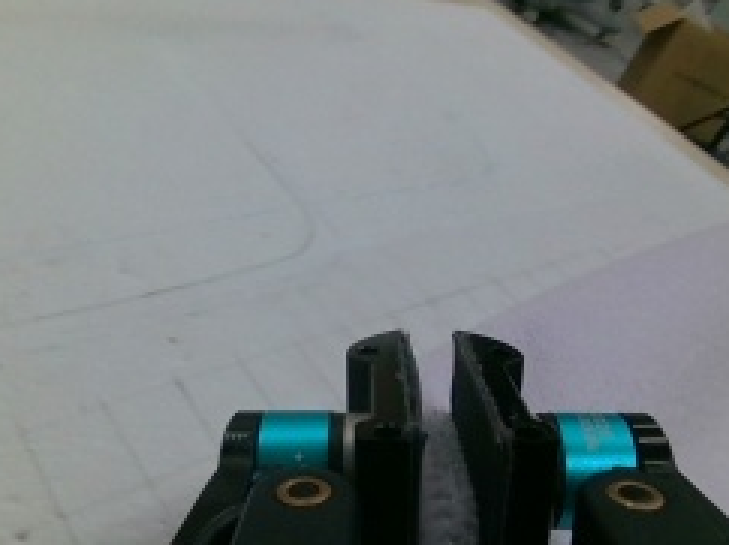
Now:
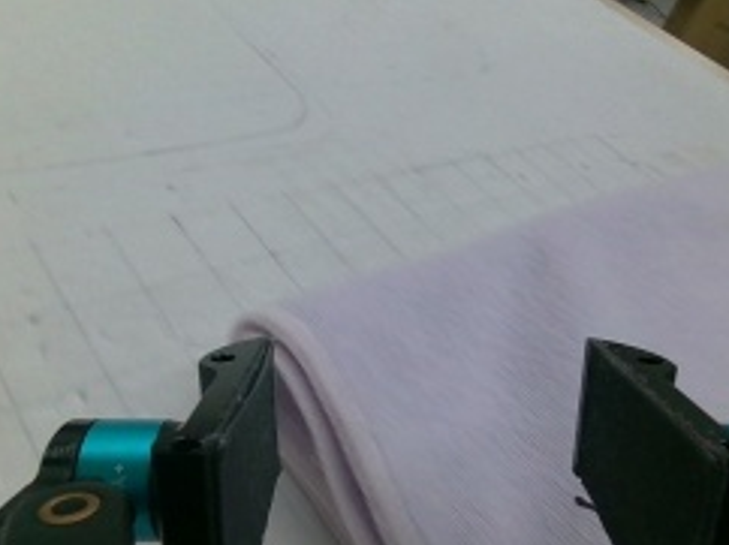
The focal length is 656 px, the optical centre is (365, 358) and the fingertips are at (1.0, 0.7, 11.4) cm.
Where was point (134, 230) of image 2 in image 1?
[134, 401]
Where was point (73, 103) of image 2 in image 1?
[63, 231]
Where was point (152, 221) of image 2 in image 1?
[153, 387]
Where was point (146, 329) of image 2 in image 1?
[150, 540]
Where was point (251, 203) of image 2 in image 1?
[260, 356]
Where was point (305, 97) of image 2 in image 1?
[311, 213]
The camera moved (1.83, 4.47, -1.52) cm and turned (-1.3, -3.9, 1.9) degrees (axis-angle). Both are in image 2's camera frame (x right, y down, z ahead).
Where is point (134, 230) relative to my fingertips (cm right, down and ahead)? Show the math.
In image 1: (134, 401)
Lens distortion: small
Without the rotation = (134, 401) rotated by (1.3, 3.9, -1.9) degrees = (185, 392)
Shift in y = 392 - 230 = 162 px
Pixels from centre = 392 - 358 = 34 px
Depth = (focal length * move down - pixels from centre * move ahead) / shift = (656 * 4.47 - 34 * (-1.52)) / 162 = (2932.32 - (-51.68)) / 162 = 2984 / 162 = 18.4 cm
Right of the camera = (x - centre x) * depth / focal length = (134 - 365) * 18.4 / 656 = -6.5 cm
Down from the camera = (y - centre y) * depth / focal length = (230 - 358) * 18.4 / 656 = -3.6 cm
From the fingertips = (right, down, depth) - fingertips = (-6.5, -3.6, 18.4) - (1.0, 0.7, 11.4) = (-7.5, -4.3, 7.0) cm
Would closing now pinch that exact spot? no
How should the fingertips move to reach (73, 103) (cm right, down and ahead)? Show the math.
In image 1: (63, 231)
Lens distortion: small
Without the rotation = (63, 231) rotated by (1.3, 3.9, -1.9) degrees = (110, 228)
Shift in y = 228 - 103 = 125 px
Pixels from centre = 228 - 358 = -130 px
Depth = (focal length * move down - pixels from centre * move ahead) / shift = (656 * 4.47 - (-130) * (-1.52)) / 125 = (2932.32 - 197.6) / 125 = 2734.72 / 125 = 21.9 cm
Right of the camera = (x - centre x) * depth / focal length = (73 - 365) * 21.9 / 656 = -9.7 cm
Down from the camera = (y - centre y) * depth / focal length = (103 - 358) * 21.9 / 656 = -8.5 cm
From the fingertips = (right, down, depth) - fingertips = (-9.7, -8.5, 21.9) - (1.0, 0.7, 11.4) = (-10.7, -9.2, 10.5) cm
Would closing now pinch that exact spot? no
